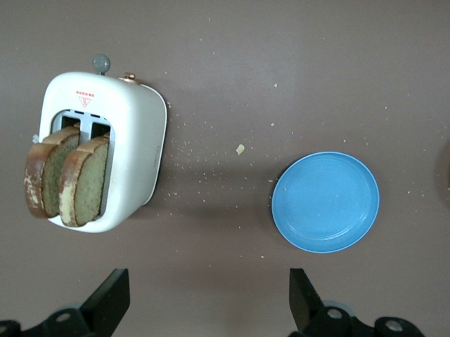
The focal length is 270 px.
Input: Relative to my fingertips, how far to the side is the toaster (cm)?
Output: 12.7 cm to the left
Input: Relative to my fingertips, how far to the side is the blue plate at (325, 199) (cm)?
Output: 19.8 cm to the right
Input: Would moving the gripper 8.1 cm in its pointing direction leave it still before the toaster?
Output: yes
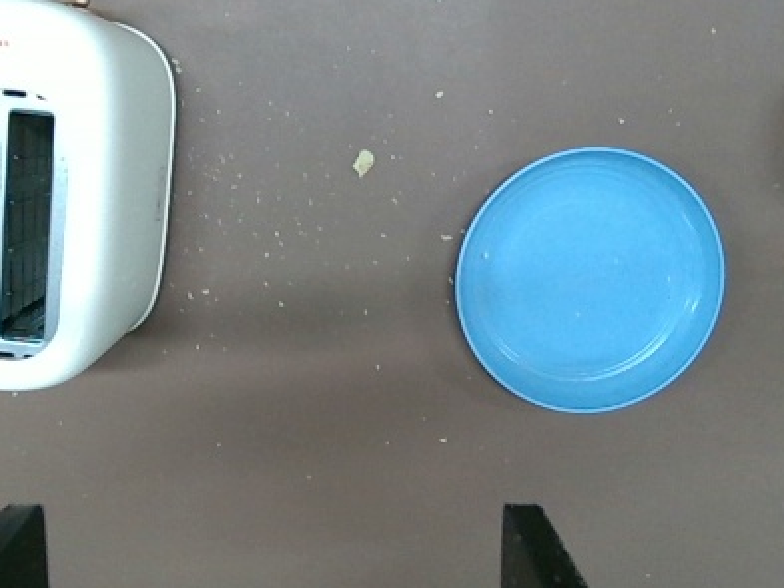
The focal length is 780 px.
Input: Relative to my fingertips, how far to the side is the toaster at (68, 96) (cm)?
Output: 12.7 cm to the left
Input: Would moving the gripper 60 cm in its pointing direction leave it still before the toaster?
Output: no
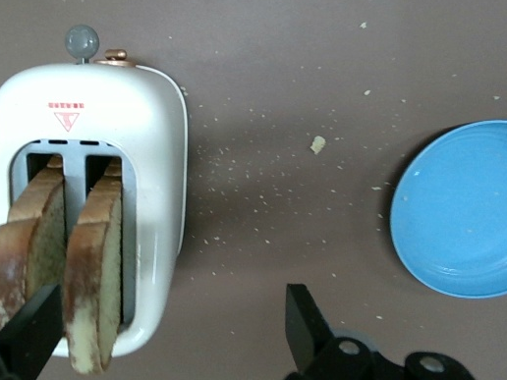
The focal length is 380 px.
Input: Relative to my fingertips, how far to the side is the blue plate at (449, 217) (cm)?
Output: 28.7 cm to the right
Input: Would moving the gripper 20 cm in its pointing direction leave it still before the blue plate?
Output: yes
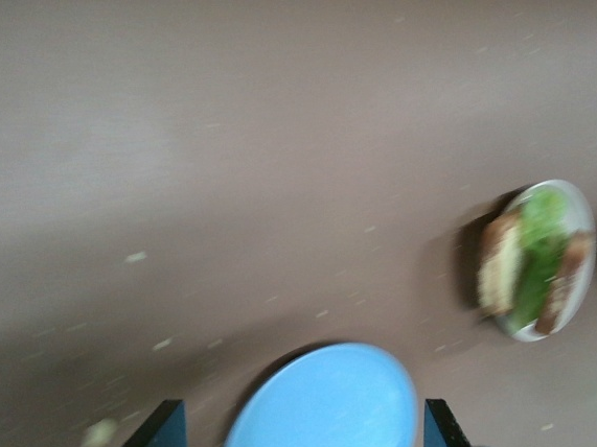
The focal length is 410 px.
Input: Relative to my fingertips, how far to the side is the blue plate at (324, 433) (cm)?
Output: 0.3 cm to the right
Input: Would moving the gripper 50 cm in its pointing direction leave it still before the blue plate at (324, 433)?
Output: no
